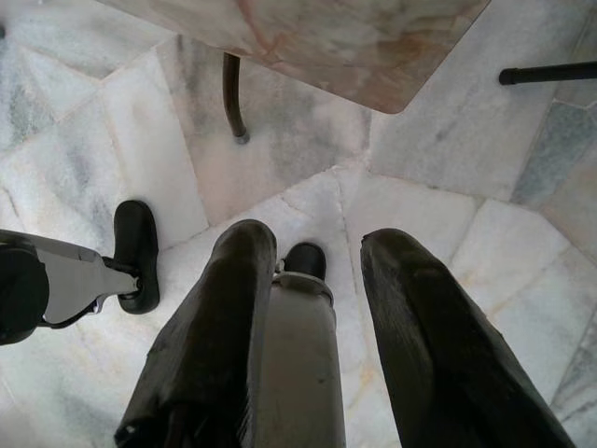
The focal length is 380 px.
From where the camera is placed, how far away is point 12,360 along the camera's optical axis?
69.5cm

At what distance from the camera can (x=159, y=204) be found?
0.65 m

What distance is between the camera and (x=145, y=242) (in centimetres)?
63.1

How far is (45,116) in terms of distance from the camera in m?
0.65

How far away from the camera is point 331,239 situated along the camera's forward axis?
0.64 m

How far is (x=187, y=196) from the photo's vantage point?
2.127 ft

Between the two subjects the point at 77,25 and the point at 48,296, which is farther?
the point at 77,25

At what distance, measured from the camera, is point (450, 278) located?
0.10 meters

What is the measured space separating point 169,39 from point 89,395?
660 millimetres

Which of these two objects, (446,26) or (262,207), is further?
(262,207)

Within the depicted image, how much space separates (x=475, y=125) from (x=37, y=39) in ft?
2.52

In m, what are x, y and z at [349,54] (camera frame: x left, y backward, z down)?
(-0.034, -0.255, -0.117)

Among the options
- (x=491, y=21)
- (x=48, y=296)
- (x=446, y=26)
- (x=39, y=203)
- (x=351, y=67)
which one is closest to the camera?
(x=446, y=26)

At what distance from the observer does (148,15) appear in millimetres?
338

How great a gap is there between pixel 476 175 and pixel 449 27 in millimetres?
486

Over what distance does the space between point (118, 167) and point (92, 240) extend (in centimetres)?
14.1

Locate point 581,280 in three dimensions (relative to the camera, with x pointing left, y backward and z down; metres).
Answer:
(-0.480, -0.628, 0.096)

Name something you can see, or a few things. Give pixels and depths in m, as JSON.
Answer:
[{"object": "marble-tile floor", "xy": [438, 168], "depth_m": 0.618}]
